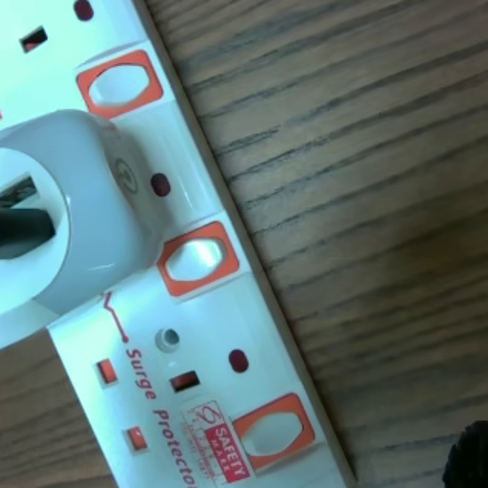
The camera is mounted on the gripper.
**Question:** Teleop here, how wide is the white switch at (x=120, y=83) so I can set the jaws?
**Answer:** 16mm

